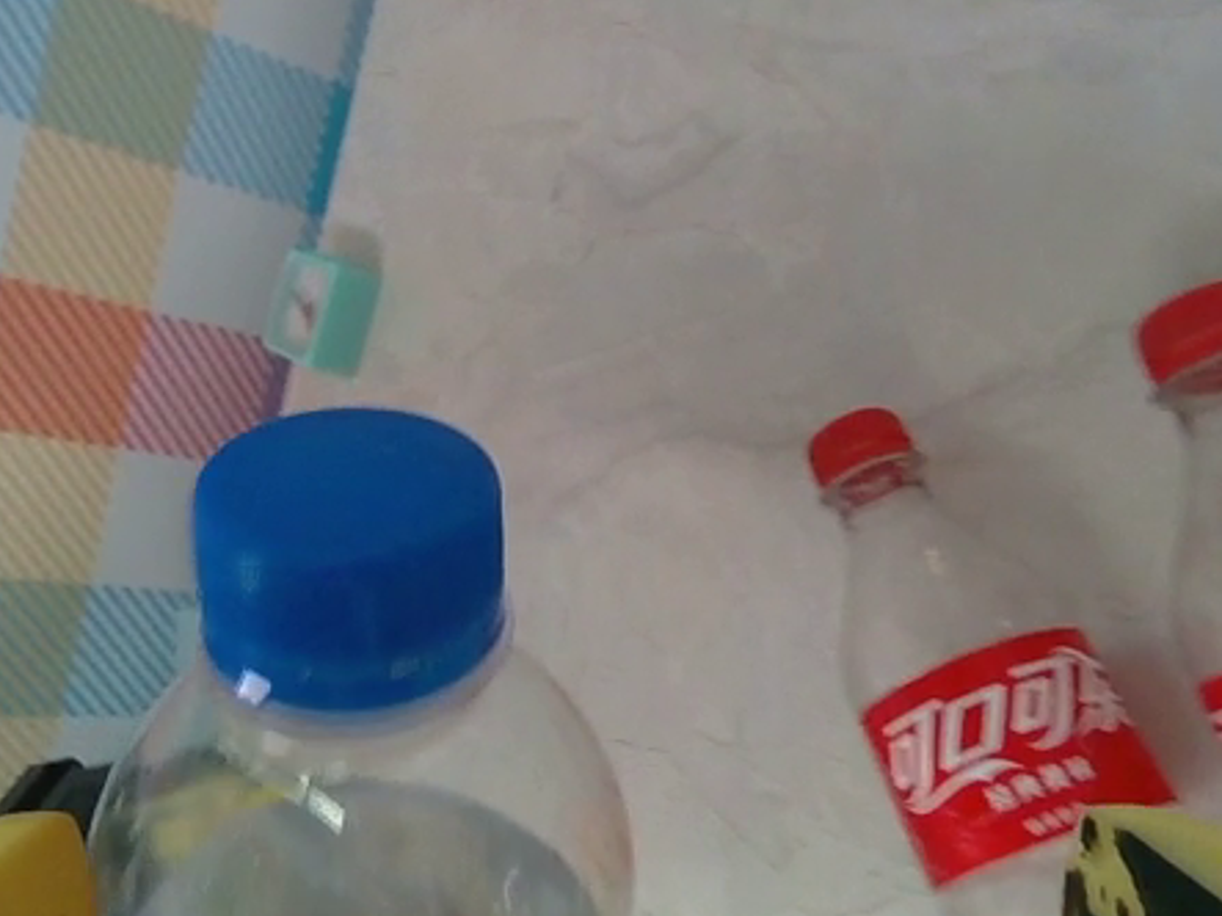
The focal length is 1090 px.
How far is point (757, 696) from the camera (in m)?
0.371
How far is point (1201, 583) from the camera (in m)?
0.231
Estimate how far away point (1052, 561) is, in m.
0.302
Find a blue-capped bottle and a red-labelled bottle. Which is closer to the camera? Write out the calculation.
Blue-capped bottle: pixel (365, 848), depth ≈ 10.6 cm
Red-labelled bottle: pixel (997, 729), depth ≈ 24.7 cm
Compare the depths: 10.6 < 24.7
Closer to the camera: blue-capped bottle
